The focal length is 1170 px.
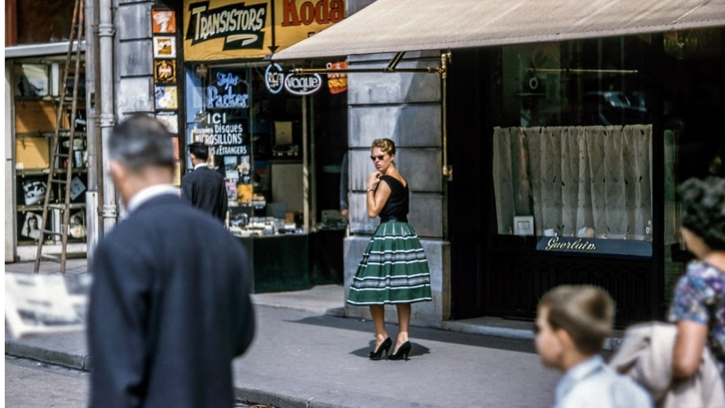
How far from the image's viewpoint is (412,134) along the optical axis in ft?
36.7

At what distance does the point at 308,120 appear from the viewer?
13.7 metres

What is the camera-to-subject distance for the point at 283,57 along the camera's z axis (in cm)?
978

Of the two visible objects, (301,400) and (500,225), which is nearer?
(301,400)

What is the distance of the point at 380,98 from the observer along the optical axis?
11.4m

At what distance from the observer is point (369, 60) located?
11.3 m

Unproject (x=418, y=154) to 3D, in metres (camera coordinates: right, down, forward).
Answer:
(0.54, -0.47, 11.15)

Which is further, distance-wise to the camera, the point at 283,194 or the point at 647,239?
the point at 283,194

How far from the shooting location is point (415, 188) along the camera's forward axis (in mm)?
11184

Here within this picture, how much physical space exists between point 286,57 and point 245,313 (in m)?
6.09

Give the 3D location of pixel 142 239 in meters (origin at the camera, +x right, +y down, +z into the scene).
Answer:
(-0.67, 0.11, 3.56)

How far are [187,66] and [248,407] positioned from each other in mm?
6348

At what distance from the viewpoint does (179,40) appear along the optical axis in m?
13.9

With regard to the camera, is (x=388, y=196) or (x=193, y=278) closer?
(x=193, y=278)

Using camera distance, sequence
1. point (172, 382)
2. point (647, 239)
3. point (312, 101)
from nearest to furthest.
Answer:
1. point (172, 382)
2. point (647, 239)
3. point (312, 101)

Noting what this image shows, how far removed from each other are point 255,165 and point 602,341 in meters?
10.5

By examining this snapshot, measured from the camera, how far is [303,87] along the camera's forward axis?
42.2 feet

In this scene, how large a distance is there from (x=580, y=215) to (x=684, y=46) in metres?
1.80

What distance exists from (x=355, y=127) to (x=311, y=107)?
2.07m

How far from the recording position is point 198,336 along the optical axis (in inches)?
144

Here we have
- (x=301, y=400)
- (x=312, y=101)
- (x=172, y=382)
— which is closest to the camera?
(x=172, y=382)

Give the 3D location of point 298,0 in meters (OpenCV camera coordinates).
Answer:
(-0.70, -2.20, 12.64)

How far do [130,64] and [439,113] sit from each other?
470 cm
